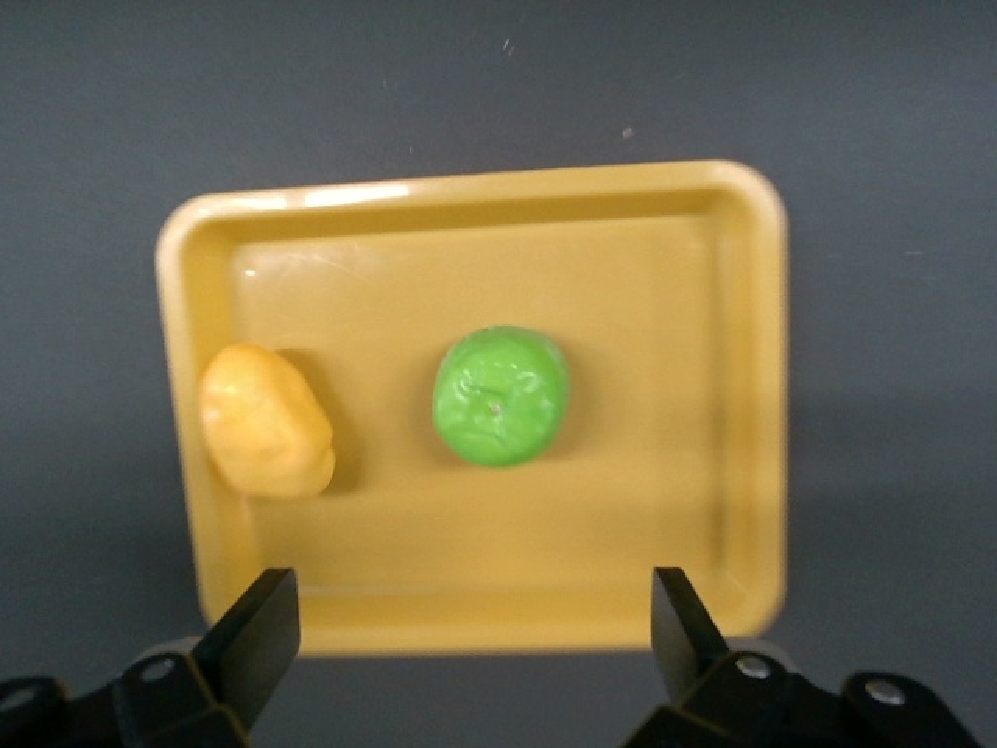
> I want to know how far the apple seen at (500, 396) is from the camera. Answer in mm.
279 mm
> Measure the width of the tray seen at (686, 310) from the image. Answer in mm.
327 mm
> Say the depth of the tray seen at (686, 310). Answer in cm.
33.2 cm
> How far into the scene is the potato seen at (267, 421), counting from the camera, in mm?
304 mm
